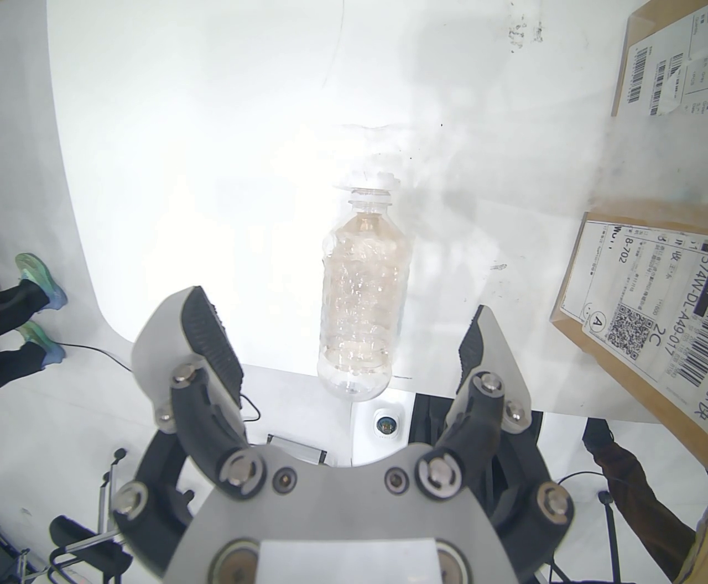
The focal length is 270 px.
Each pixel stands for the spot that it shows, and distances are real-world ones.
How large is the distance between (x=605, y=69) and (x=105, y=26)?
39.9 cm

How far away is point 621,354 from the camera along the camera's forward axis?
0.155m

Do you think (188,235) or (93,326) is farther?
(93,326)

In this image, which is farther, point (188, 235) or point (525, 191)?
point (188, 235)

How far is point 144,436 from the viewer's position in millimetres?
1379

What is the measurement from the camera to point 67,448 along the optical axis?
5.071 feet

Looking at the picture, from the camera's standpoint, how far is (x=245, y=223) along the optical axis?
0.245 meters

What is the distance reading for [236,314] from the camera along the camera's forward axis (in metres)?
0.283

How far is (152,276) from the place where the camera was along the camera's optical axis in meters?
0.282

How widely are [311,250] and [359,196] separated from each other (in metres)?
0.080

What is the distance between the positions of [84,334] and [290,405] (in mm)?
1044

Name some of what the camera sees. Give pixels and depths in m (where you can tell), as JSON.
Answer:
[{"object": "bench", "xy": [194, 139], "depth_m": 0.223}, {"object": "clear bottle", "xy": [362, 298]}]

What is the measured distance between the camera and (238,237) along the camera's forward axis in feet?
0.824

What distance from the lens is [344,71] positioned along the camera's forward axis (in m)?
0.189

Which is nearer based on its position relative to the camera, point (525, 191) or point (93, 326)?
point (525, 191)

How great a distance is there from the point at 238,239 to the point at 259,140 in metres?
0.089

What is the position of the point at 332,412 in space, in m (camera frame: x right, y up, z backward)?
(-0.052, -0.513, -1.144)

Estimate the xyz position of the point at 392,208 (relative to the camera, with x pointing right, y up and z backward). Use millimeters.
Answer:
(41, 72, -221)
